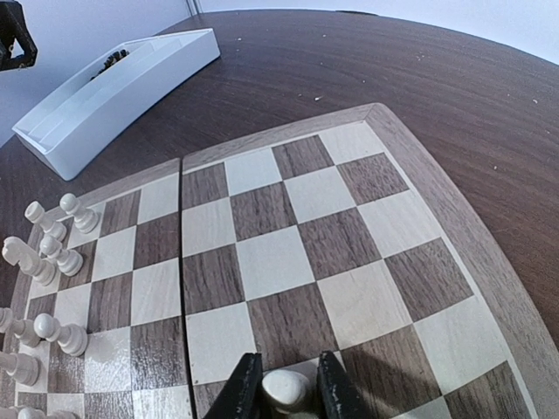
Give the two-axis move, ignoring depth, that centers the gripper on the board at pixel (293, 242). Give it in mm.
3 mm right / 20 mm up

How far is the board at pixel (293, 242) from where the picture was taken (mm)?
132 mm

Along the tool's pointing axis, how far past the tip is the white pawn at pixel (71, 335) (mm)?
10 mm

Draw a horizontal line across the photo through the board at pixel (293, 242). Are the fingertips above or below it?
below

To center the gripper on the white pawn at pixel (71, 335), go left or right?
left

